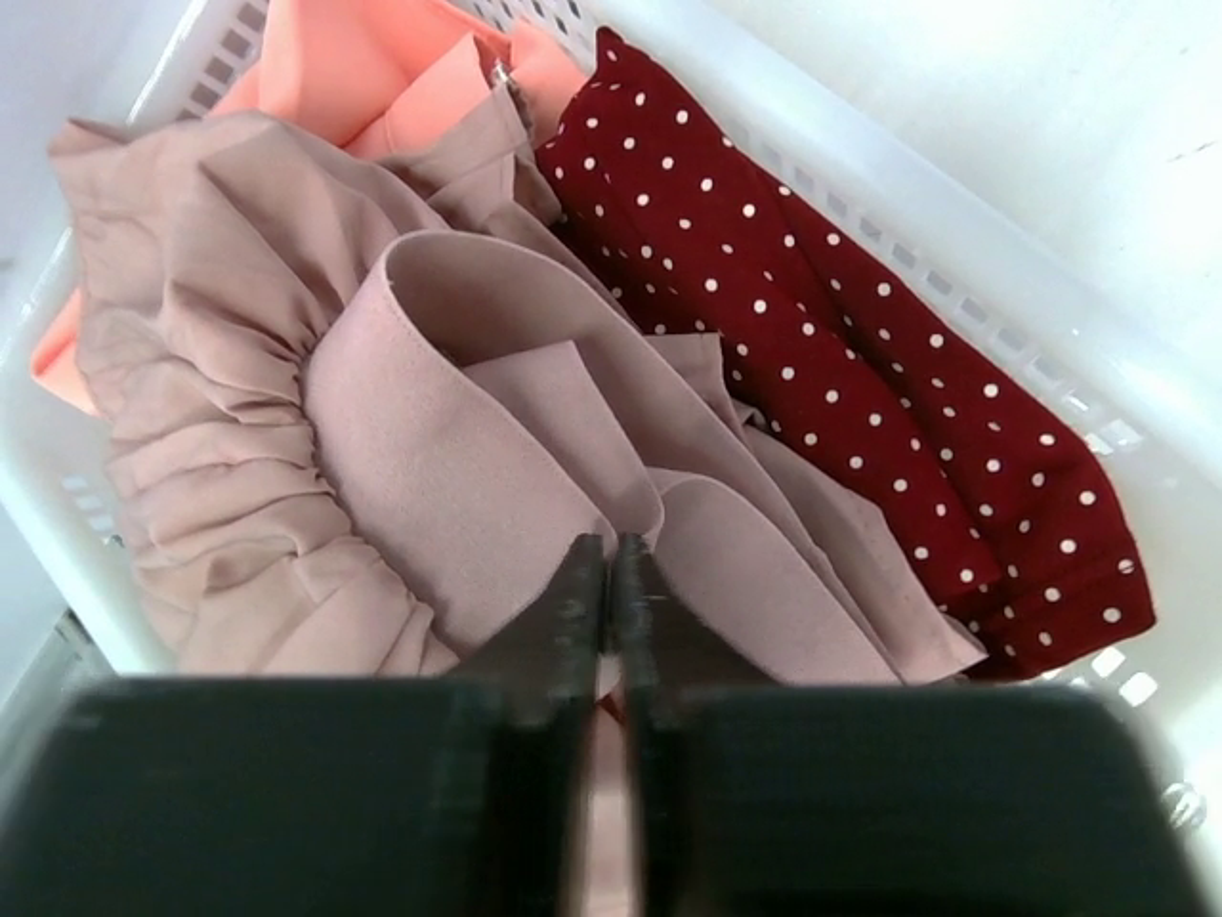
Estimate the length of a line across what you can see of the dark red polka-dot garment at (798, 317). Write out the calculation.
True span ≈ 19.5 cm
Edges: (582, 89), (1108, 645)
Span in the image = √((1108 - 582)² + (645 - 89)²) = 765 px
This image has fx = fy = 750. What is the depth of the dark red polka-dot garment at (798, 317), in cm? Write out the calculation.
Depth = focal length × true span / span in the image = 750 × 19.5 / 765 = 19.1 cm
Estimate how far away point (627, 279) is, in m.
0.206
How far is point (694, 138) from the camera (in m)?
0.192
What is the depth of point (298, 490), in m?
0.158
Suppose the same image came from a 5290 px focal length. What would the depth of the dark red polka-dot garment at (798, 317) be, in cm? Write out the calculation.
Depth = focal length × true span / span in the image = 5290 × 19.5 / 765 = 134.8 cm
